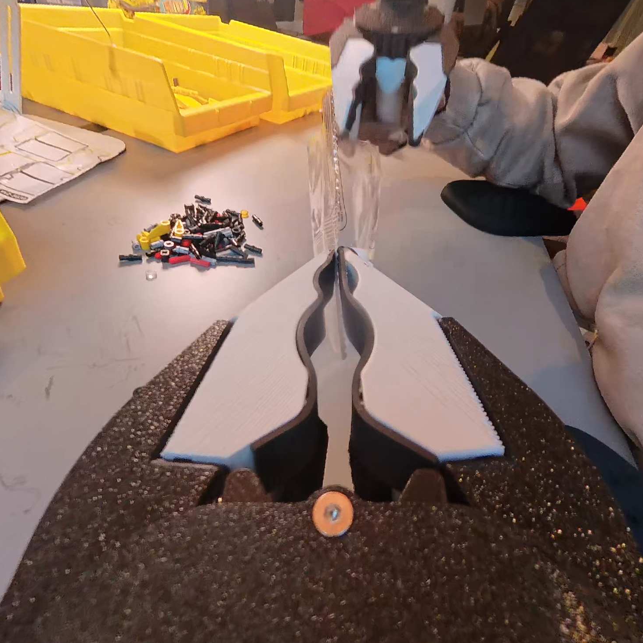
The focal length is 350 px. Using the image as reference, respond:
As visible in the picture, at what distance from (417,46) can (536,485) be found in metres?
0.320

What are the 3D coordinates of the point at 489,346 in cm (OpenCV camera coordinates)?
(13.7, 1.9, 27.9)

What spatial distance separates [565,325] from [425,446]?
32.0 centimetres

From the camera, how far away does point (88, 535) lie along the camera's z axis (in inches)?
2.31

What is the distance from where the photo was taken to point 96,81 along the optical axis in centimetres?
41.7

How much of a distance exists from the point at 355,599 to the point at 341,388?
187 millimetres

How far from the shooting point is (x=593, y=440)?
8.13 inches

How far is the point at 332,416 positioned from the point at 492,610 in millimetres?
176

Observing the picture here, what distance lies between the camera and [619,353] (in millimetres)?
243

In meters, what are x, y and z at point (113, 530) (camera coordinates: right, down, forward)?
(-0.031, 0.031, 0.059)

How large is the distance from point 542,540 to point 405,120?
1.131ft

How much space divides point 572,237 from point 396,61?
0.804 feet

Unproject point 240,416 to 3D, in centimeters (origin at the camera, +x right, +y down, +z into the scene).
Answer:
(-1.6, 1.8, 7.4)

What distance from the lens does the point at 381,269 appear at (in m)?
0.334

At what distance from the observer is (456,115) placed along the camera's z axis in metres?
0.359

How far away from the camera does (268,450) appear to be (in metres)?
0.069

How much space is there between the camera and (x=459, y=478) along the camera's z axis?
6.2cm

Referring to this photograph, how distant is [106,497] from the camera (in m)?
0.063
